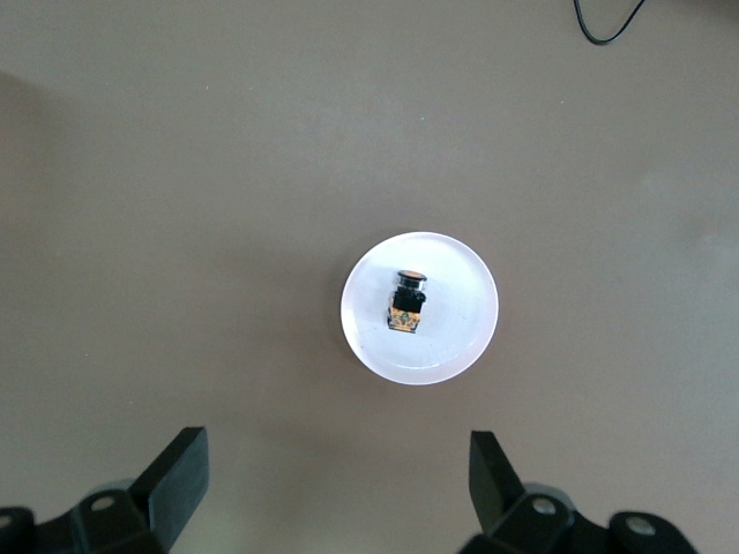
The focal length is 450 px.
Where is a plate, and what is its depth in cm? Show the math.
Location: (455, 329)
Opposite edges: (364, 364), (475, 253)
Apparent span = sqrt((475 - 364)^2 + (364 - 253)^2) = 157 px
Actual span: about 18.6 cm
Depth = focal length * actual span / apparent span = 450 * 18.6 / 157 = 53.3 cm
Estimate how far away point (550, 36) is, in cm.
49.2
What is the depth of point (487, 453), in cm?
13.1
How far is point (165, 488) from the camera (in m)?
0.118
